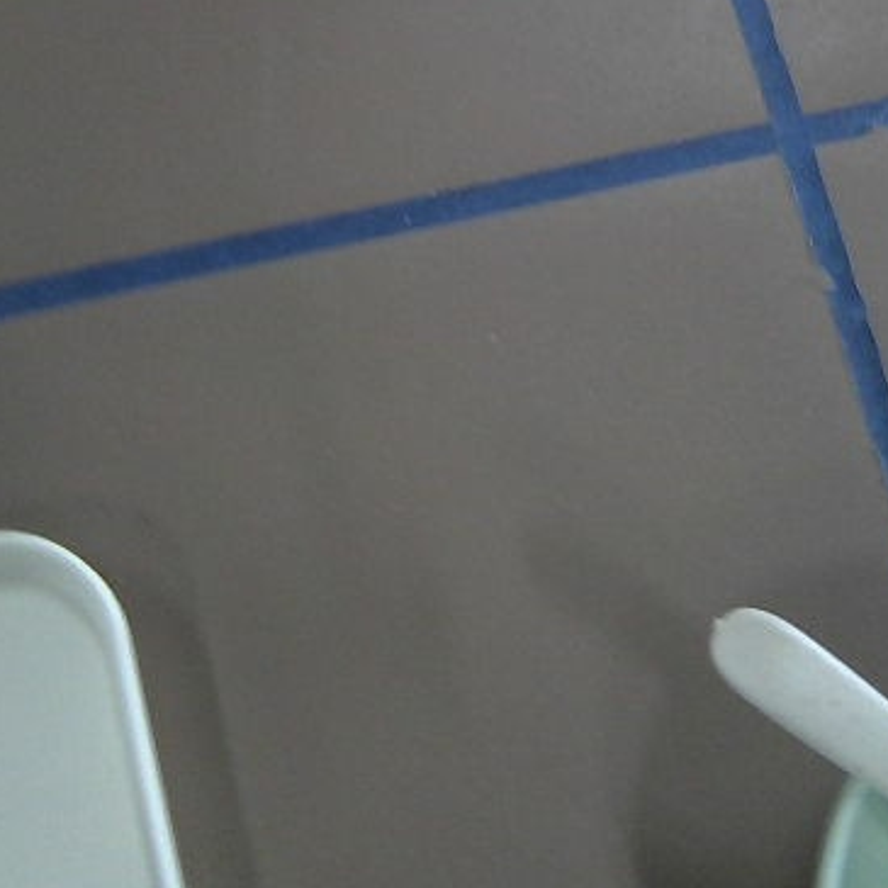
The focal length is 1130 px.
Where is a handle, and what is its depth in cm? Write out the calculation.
Position in the image: (770, 662)
Edges: (829, 759), (877, 695)
Span in the image = √((877 − 829)² + (759 − 695)²) = 80 px
True span ≈ 1.8 cm
Distance from the camera = focal length × true span / span in the image = 1130 × 1.8 / 80 = 25.4 cm
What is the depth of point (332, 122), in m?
0.328
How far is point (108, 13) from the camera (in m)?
0.337
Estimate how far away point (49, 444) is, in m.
0.304
